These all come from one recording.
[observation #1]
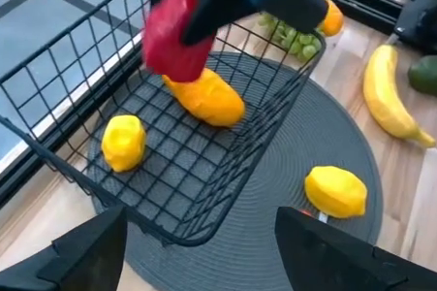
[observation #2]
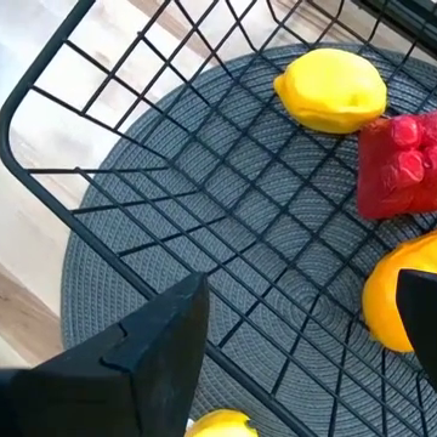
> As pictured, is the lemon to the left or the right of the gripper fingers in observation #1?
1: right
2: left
2
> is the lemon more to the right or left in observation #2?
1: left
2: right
2
